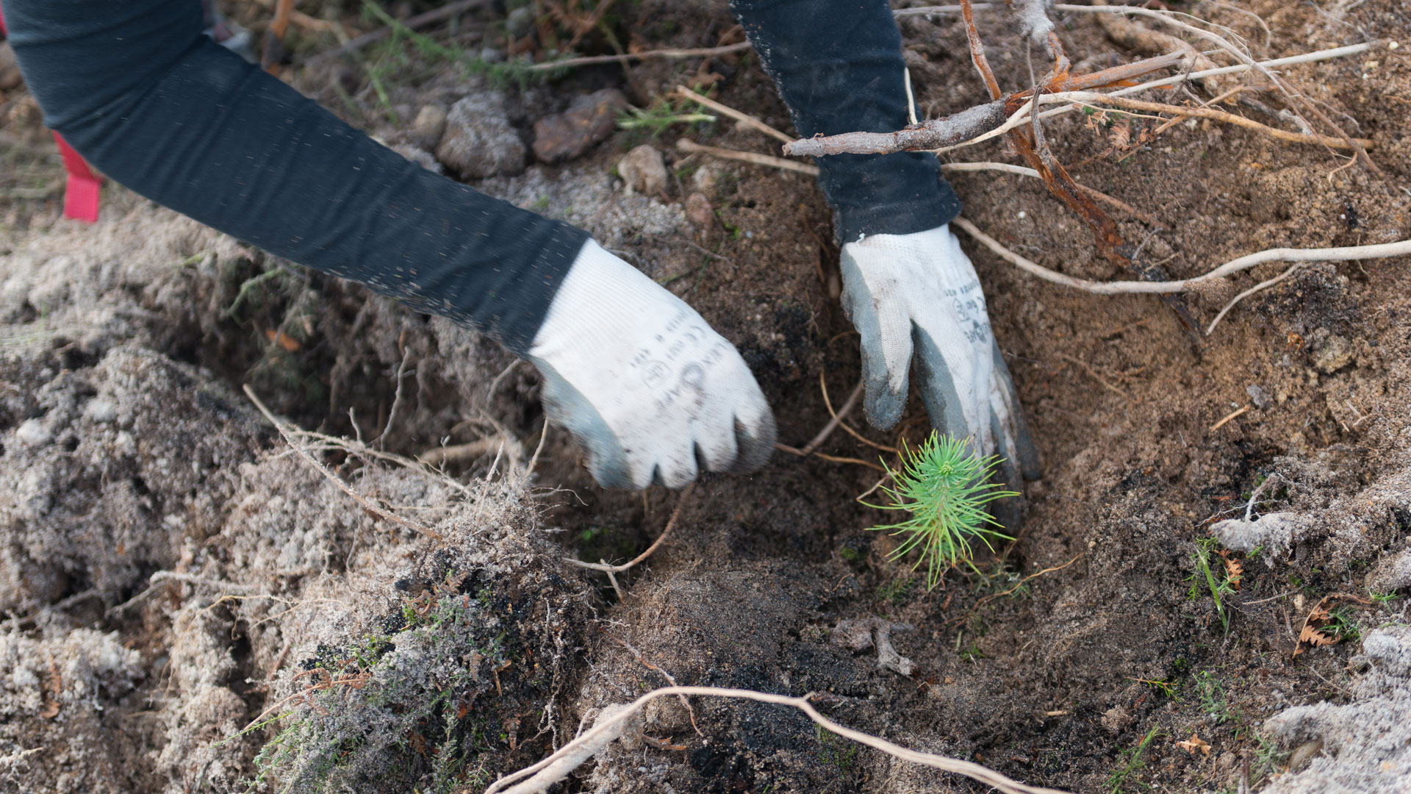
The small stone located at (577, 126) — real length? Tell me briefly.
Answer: close to 3.4 inches
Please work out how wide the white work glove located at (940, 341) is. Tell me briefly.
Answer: Looks like 3.8 inches.
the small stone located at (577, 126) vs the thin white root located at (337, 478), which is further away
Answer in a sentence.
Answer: The small stone is further.
